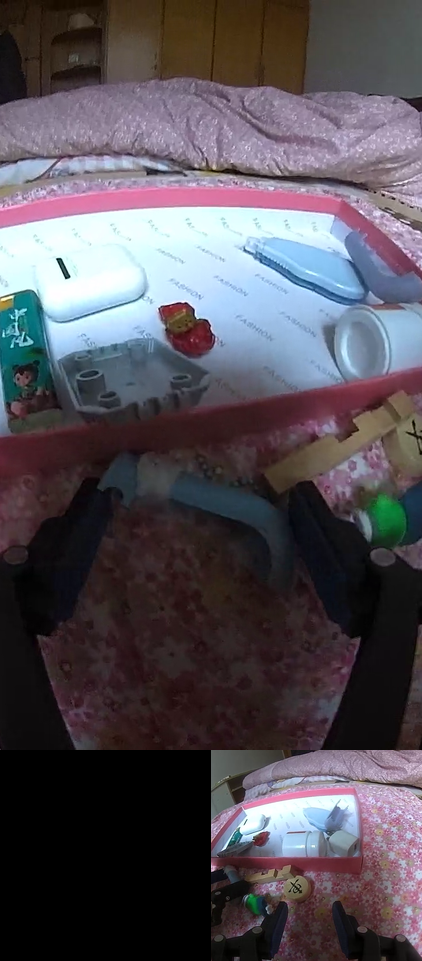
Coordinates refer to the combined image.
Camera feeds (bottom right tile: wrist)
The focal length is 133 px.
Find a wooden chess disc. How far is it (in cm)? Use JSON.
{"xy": [297, 889], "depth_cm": 14.2}
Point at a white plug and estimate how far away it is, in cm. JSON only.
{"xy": [343, 844], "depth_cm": 14.4}
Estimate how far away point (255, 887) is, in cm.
17.0
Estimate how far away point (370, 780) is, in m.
0.503
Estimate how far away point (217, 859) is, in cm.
19.0
